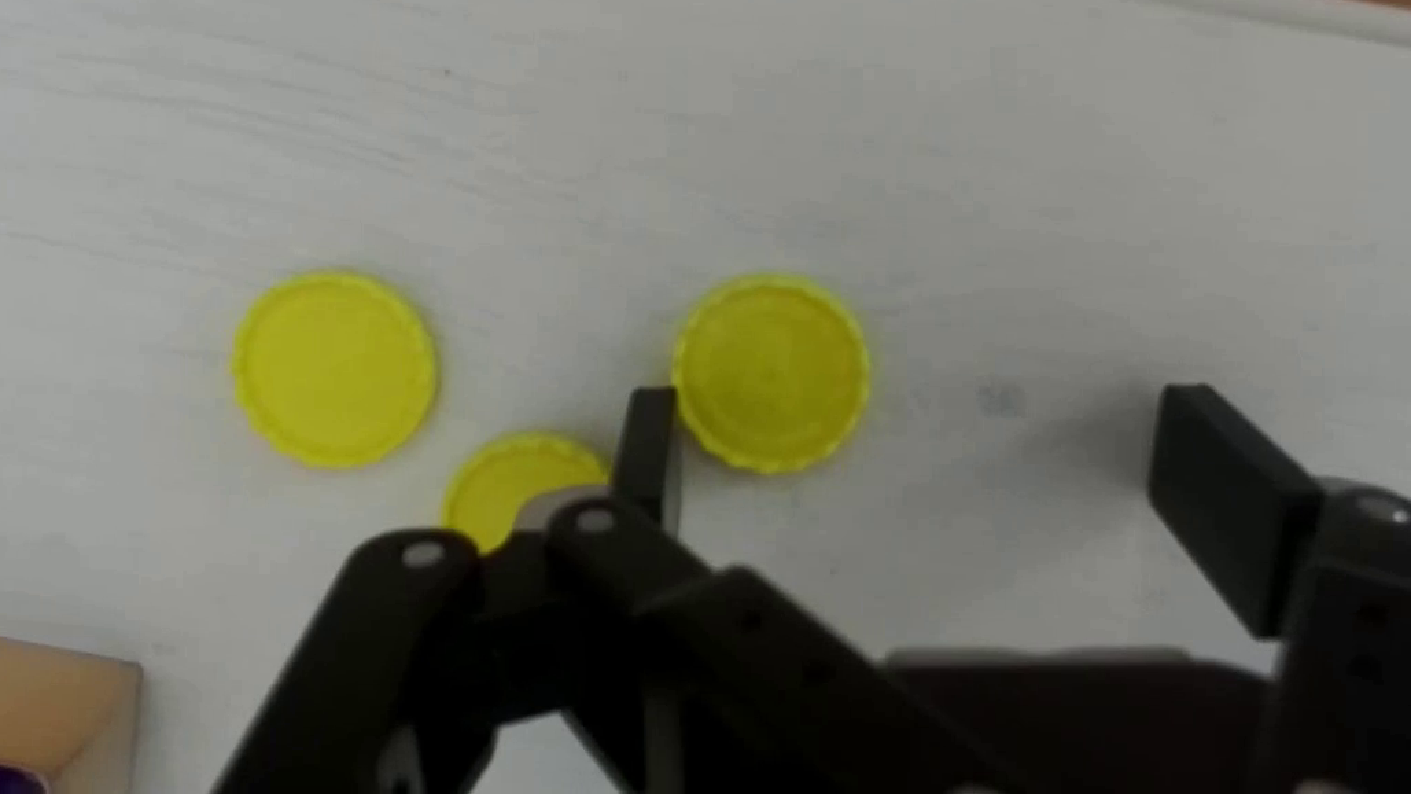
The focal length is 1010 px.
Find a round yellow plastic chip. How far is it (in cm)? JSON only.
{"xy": [331, 356], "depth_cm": 16.2}
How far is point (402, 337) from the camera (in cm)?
16.1
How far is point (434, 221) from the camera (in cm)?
16.1
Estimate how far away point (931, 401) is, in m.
0.166
